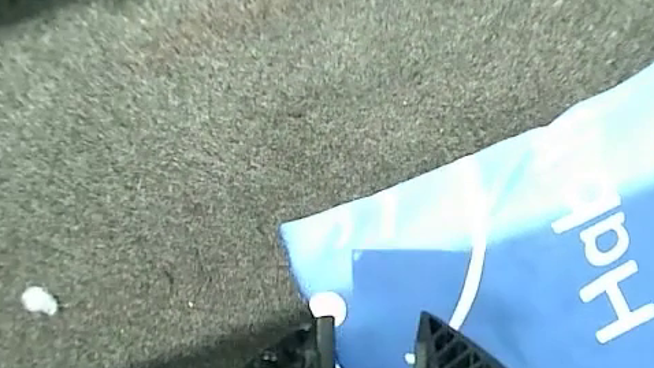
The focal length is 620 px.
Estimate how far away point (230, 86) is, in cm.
18.1
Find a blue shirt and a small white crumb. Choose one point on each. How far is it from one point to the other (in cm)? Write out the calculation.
Blue shirt: at (616, 205), depth ≈ 18.0 cm
Small white crumb: at (40, 298), depth ≈ 19.1 cm
Gap in the image plane ≈ 17.4 cm
Depth gap = 19.1 - 18.0 = 1.1 cm
Total distance = sqrt(gap in the image plane^2 + depth gap^2) = sqrt(17.4^2 + 1.1^2) = 17.4 cm
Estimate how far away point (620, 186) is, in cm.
18.0
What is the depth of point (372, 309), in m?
0.17
